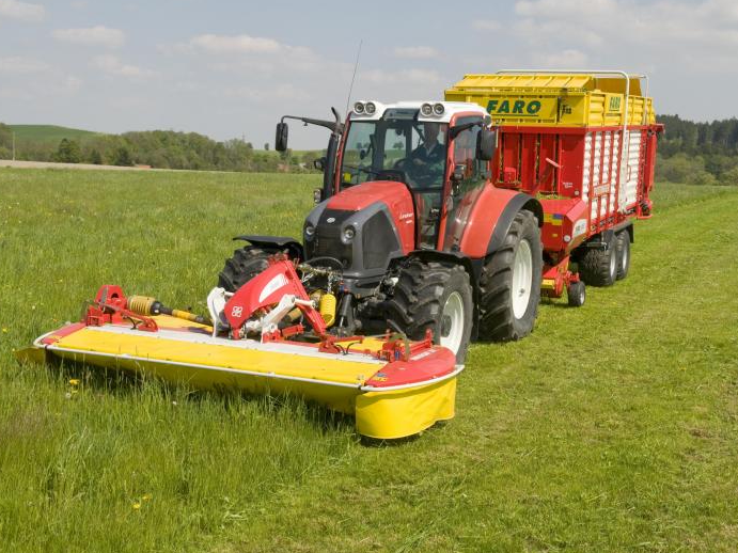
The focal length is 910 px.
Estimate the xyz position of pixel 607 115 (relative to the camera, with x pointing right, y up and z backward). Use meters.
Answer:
(3.14, 2.12, -12.03)

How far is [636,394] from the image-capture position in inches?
289

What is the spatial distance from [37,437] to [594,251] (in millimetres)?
8730

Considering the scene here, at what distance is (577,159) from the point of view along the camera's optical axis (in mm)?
11087

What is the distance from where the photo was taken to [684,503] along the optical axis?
5.19 m

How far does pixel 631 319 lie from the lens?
10322 millimetres

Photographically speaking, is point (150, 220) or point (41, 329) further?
point (150, 220)

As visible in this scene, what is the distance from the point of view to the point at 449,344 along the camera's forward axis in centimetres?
756

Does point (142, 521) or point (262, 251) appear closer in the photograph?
point (142, 521)

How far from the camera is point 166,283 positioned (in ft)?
34.3

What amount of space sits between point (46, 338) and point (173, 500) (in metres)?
2.29

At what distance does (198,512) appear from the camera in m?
4.76

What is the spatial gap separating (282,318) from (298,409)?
1.07 meters

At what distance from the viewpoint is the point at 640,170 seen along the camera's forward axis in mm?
14539

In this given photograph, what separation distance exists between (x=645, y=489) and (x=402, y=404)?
5.07 feet

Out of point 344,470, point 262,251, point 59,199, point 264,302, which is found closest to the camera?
point 344,470

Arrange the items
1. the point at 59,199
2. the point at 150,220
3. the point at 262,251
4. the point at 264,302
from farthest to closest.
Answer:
the point at 59,199 > the point at 150,220 > the point at 262,251 > the point at 264,302

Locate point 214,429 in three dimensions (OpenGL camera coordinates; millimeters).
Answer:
(-951, -942, -5629)

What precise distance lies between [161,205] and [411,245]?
15871 mm

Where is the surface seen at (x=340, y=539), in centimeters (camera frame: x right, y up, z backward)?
(-15, -135, -468)

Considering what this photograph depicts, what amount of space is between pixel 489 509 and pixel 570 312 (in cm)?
600

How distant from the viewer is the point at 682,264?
14755 millimetres

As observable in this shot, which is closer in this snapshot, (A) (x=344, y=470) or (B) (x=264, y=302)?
(A) (x=344, y=470)
